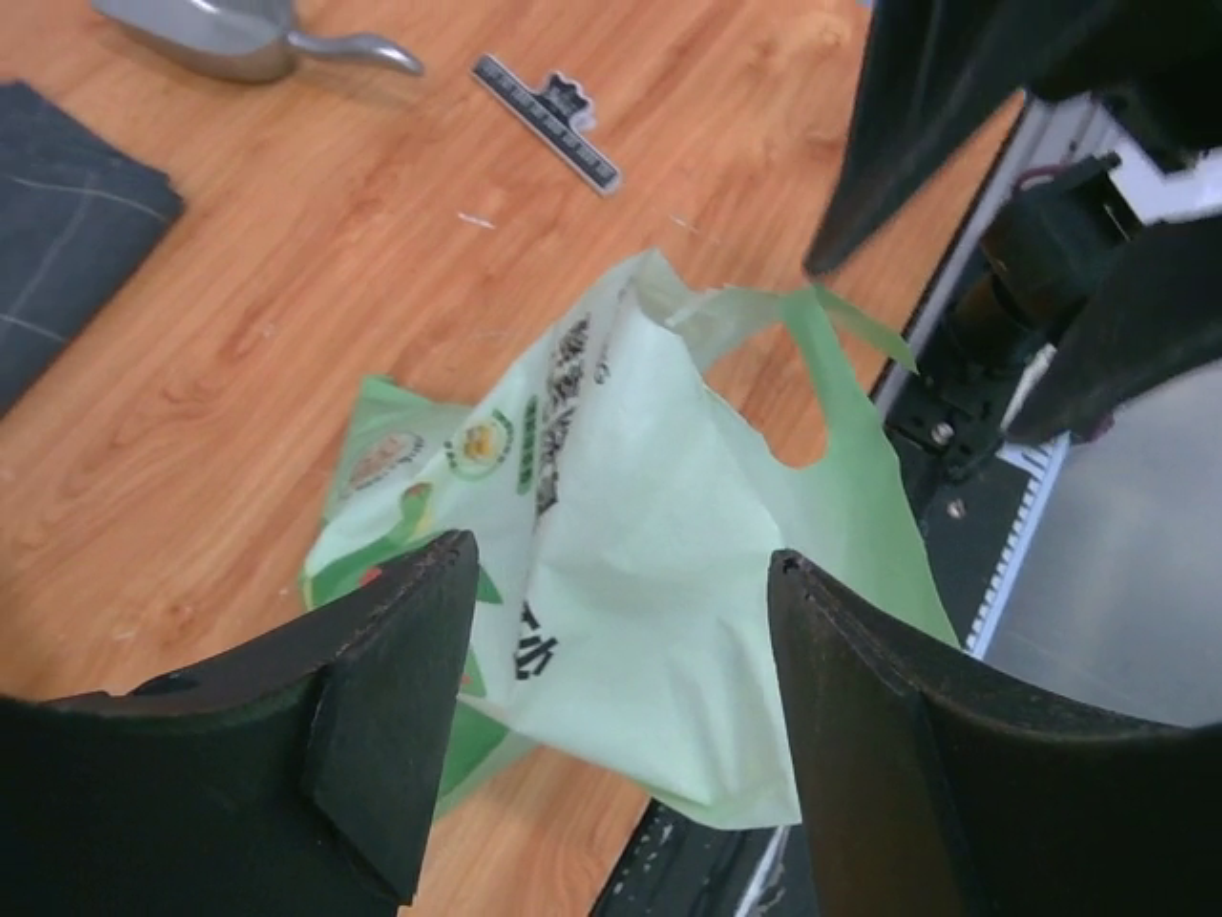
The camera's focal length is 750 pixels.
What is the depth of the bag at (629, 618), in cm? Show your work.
Real size ≈ 18.9 cm
Edge pixels: (577, 305), (659, 799)
Size in pixels = √((659 - 577)² + (799 - 305)²) = 501 px
Depth = focal length × real size / size in pixels = 750 × 18.9 / 501 = 28.3 cm
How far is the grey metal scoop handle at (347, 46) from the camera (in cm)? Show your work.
Real size ≈ 9.6 cm
Edge pixels: (285, 36), (417, 57)
Size in pixels = √((417 - 285)² + (57 - 36)²) = 134 px
Depth = focal length × real size / size in pixels = 750 × 9.6 / 134 = 53.7 cm
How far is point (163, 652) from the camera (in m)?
0.403
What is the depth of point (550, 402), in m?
0.293
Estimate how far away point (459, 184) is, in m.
0.525
